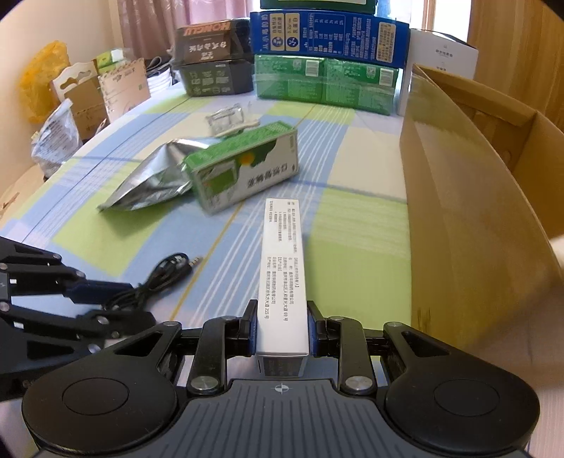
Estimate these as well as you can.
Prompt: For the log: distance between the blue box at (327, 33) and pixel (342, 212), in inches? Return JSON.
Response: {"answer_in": 13.3}

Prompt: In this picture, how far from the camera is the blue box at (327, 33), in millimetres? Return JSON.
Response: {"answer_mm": 337}

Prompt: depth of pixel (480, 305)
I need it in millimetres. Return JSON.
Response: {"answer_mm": 80}

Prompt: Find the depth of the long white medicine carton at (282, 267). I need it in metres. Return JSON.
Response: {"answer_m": 0.142}

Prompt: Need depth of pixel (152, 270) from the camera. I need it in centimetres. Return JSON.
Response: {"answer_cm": 20.8}

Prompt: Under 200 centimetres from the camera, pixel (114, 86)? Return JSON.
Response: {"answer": true}

